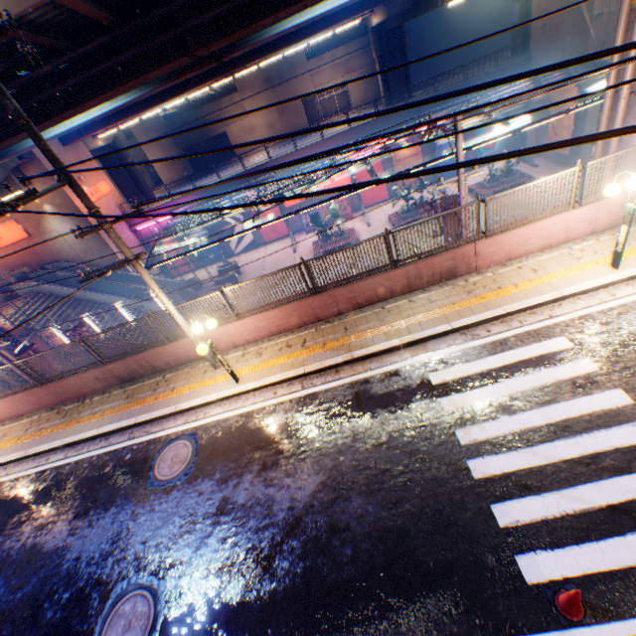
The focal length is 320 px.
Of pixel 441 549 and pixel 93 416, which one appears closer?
pixel 441 549

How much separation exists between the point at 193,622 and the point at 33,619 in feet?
12.6

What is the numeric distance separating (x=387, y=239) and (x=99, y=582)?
10.2 metres

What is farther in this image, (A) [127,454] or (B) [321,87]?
(B) [321,87]

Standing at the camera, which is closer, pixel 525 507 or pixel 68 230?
pixel 525 507

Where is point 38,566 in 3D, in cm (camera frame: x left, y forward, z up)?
(645, 734, -574)

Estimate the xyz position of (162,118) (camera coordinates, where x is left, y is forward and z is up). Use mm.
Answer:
(21351, 43656, 27353)

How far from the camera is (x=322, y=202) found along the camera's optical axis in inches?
688

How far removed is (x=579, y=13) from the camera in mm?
20141

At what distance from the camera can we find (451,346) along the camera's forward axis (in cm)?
820

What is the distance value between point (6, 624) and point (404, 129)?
12.1 metres

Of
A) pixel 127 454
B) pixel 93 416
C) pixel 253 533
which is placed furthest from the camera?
pixel 93 416

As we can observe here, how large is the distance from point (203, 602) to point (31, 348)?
13793mm

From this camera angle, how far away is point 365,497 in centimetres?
616

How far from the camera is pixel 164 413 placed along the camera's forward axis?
31.3ft

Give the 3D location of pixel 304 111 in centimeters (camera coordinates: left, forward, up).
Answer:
(185, 4391, 2847)

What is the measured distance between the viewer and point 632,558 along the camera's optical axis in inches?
174

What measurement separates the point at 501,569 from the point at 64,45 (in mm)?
16564

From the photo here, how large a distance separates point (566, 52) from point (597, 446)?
29027mm

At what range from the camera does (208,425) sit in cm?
889

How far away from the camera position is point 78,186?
681 cm

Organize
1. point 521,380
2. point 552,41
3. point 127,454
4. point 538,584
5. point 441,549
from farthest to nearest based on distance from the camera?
point 552,41 > point 127,454 > point 521,380 > point 441,549 > point 538,584

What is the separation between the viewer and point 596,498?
5027 millimetres
